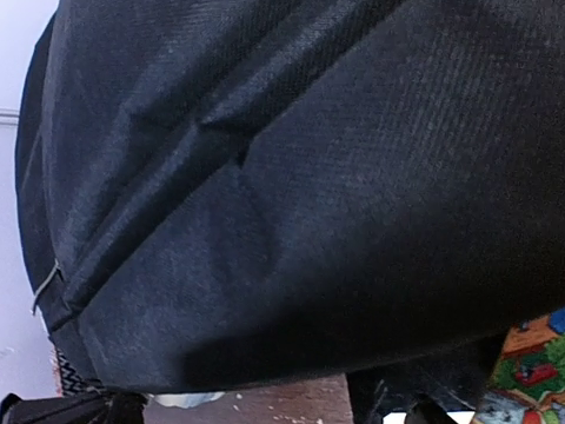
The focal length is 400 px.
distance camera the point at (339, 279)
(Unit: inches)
around 2.1 inches
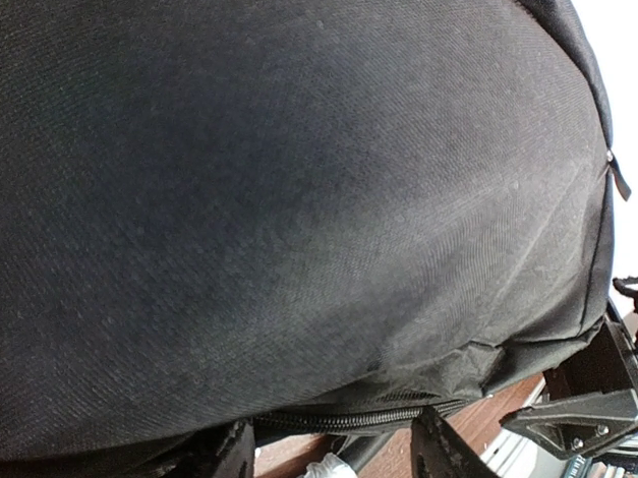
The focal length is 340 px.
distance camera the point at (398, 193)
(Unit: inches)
around 2.4 inches
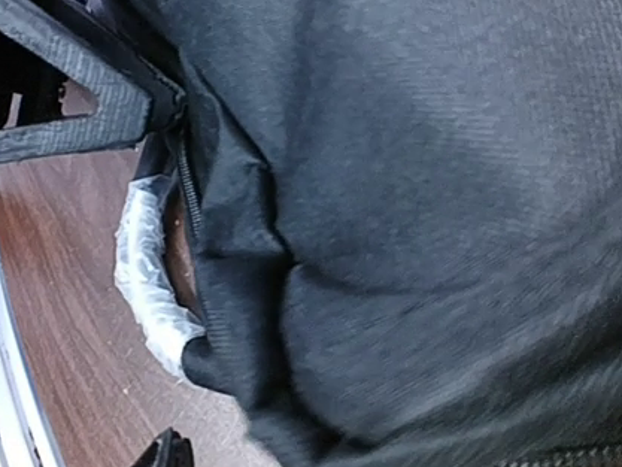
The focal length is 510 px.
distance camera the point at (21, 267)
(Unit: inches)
around 11.5 inches
